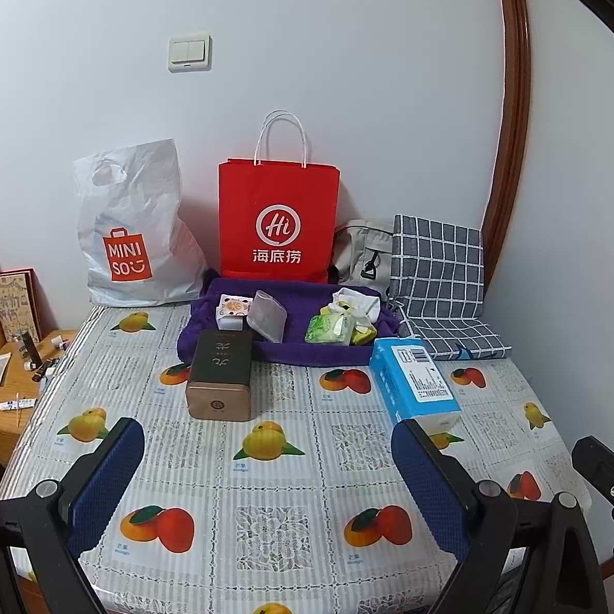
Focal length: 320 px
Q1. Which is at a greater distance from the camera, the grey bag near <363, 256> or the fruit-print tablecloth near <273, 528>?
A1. The grey bag.

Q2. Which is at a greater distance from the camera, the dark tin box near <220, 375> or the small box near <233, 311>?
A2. The small box.

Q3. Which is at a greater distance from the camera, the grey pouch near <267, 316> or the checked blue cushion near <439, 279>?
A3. The checked blue cushion.

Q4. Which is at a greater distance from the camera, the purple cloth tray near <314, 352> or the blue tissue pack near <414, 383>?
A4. The purple cloth tray.

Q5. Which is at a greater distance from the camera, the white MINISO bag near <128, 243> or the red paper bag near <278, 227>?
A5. The red paper bag.

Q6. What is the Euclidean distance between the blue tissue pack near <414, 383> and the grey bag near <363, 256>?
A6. ~13.2 in.

